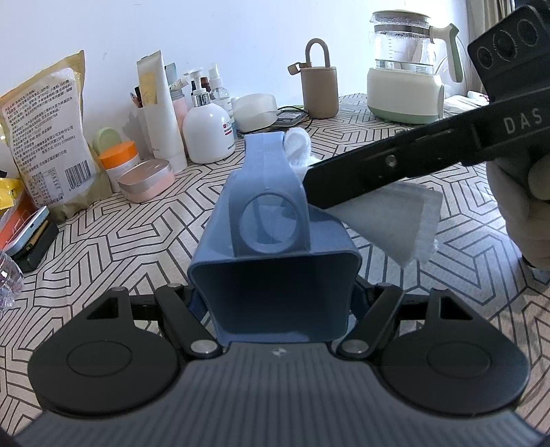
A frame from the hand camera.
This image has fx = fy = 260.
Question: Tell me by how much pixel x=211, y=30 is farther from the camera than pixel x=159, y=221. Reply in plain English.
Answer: By about 16.6 centimetres.

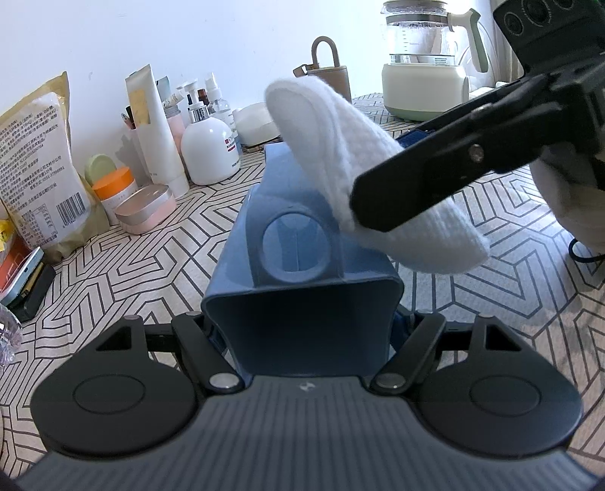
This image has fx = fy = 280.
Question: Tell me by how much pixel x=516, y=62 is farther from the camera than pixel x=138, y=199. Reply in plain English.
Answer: By about 116.5 centimetres.

